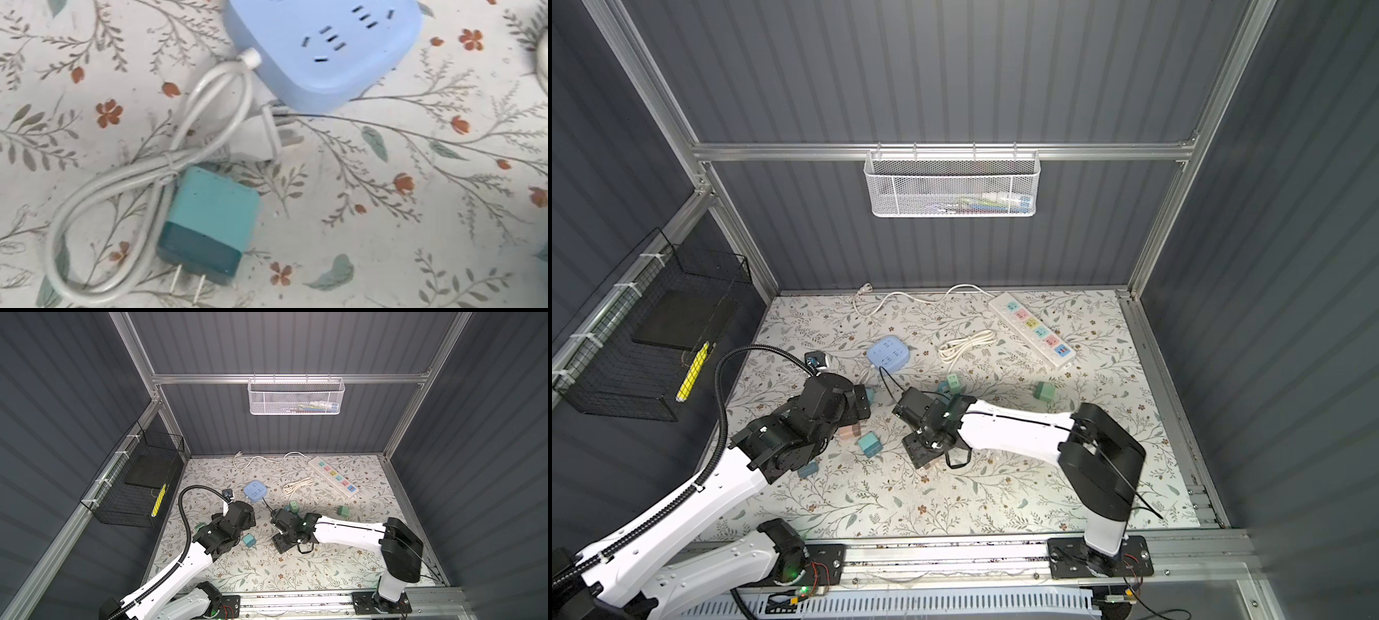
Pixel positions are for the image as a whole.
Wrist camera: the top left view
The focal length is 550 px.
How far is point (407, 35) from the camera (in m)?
0.318
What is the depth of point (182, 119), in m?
0.320
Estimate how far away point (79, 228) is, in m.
0.296
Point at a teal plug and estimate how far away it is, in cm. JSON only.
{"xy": [205, 225], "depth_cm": 27.2}
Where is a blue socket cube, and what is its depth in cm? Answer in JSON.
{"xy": [324, 17], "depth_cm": 32.1}
